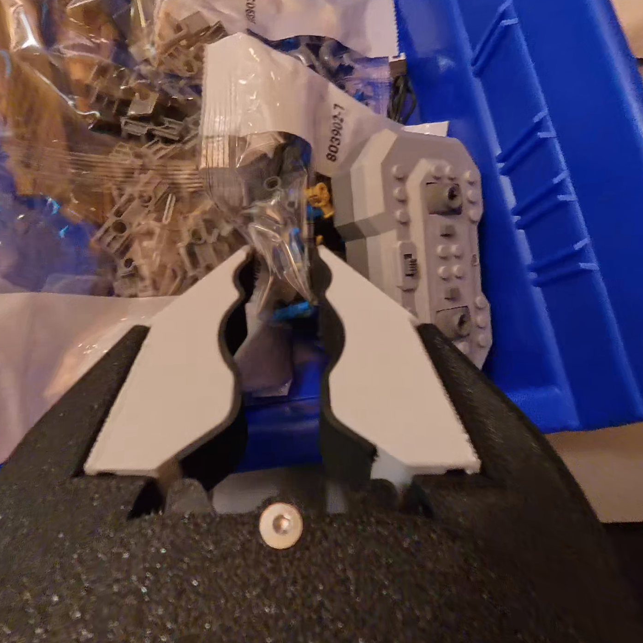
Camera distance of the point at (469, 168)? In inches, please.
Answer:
6.1
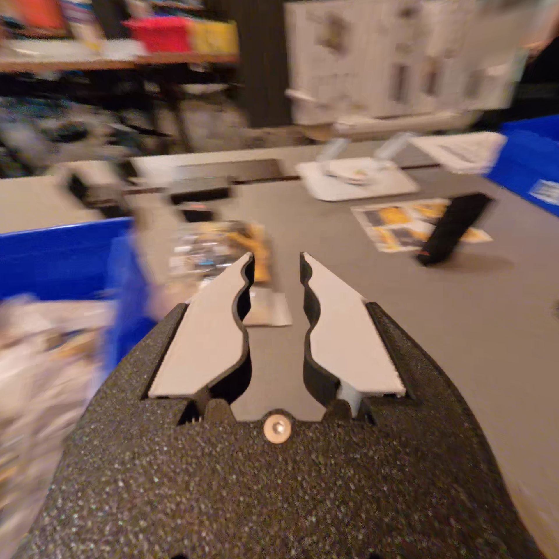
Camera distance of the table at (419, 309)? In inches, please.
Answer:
12.3
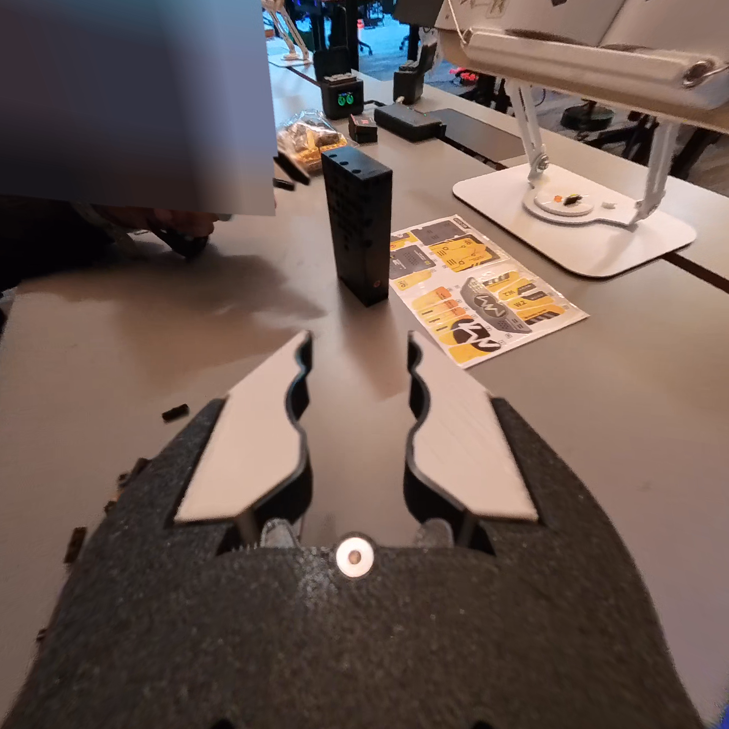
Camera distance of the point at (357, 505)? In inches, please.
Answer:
6.8
